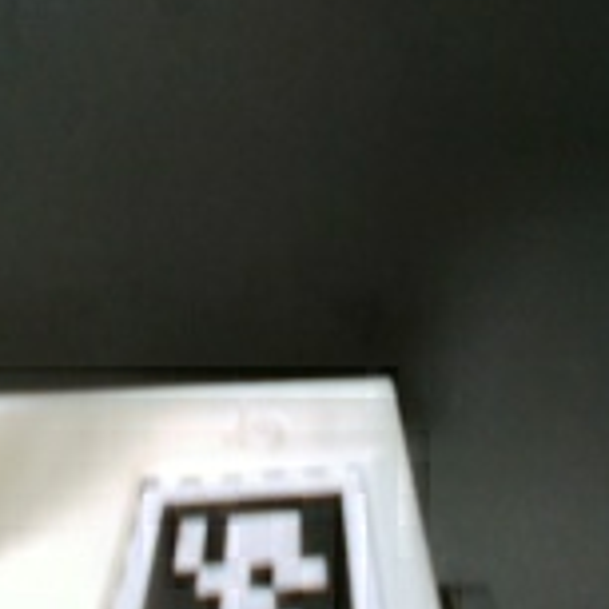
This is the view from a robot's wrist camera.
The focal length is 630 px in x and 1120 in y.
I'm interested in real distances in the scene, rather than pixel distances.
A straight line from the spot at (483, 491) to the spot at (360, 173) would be 3.6 centimeters long.
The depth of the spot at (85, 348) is 10.1 centimeters.
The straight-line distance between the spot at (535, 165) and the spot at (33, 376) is 8.1 centimeters.
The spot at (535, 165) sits 9.4 centimeters from the camera.
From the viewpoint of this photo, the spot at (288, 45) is 9.2 centimeters away.
